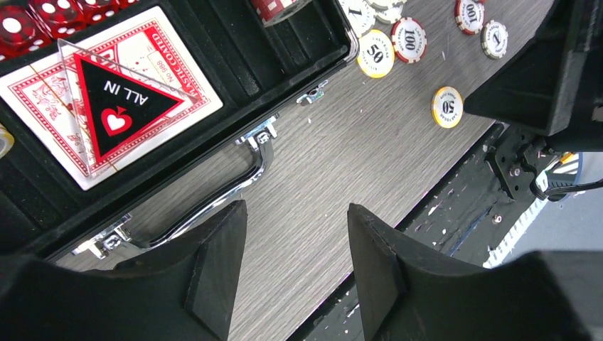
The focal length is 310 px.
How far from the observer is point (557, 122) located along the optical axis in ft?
0.650

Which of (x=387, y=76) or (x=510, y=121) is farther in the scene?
(x=387, y=76)

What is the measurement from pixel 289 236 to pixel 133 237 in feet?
0.360

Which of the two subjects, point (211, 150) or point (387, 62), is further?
point (387, 62)

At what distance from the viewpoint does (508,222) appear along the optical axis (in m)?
0.346

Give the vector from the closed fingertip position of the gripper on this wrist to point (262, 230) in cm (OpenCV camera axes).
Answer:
(-2.7, 2.7, 8.4)

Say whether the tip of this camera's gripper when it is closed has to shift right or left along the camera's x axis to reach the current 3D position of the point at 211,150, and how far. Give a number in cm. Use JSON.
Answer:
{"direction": "left", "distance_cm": 5.0}

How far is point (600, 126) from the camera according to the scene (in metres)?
0.290

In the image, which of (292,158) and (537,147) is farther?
(537,147)

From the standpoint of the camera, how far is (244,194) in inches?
8.89

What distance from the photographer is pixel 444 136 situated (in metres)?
0.303

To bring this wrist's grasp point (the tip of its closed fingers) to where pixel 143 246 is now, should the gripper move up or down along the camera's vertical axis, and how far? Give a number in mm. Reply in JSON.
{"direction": "down", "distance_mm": 29}

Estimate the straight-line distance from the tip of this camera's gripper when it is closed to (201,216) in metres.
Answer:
0.086

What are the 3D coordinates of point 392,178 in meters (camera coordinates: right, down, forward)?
(0.083, 0.007, 0.280)

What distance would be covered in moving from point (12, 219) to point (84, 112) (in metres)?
0.072

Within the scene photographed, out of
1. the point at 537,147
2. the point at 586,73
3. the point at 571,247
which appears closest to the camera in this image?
the point at 586,73

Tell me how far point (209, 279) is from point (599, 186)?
0.459 metres

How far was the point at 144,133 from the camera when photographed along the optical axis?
0.555 ft

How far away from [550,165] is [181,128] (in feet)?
1.391

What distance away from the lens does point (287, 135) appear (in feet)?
0.777

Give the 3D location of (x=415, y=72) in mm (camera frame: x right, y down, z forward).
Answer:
(106, -92, 283)

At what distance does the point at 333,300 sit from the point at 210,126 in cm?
17.9

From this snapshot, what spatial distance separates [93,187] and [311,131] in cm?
15.0

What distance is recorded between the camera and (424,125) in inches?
11.51

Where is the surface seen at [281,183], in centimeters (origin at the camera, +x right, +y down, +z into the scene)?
(-1.5, 1.0, 23.7)

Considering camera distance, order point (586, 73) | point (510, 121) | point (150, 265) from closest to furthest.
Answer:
point (150, 265) → point (510, 121) → point (586, 73)

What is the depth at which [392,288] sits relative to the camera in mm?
75
